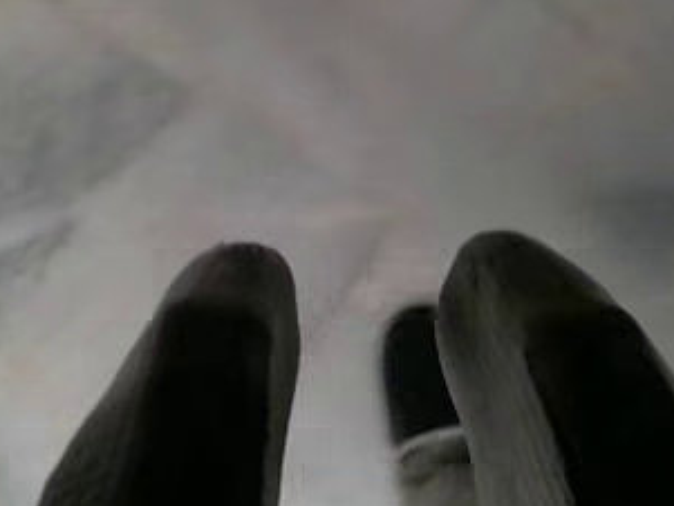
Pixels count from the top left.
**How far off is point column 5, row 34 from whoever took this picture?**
68.0 centimetres.

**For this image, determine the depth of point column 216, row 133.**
66.8 centimetres.

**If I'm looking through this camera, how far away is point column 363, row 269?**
66.2 centimetres.

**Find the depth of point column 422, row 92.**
66.0 centimetres.

